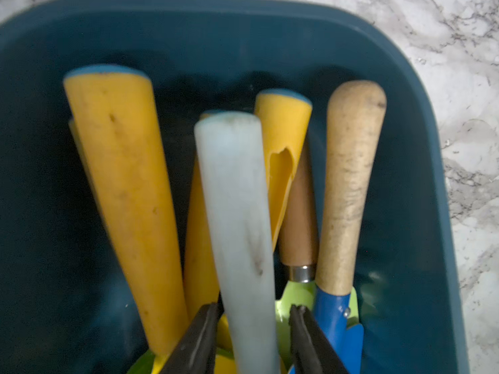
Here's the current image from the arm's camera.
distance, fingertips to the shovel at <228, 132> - 0.072 m
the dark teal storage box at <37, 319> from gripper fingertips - 0.078 m
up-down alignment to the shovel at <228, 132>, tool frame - up: 0.071 m
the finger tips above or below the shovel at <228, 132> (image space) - below
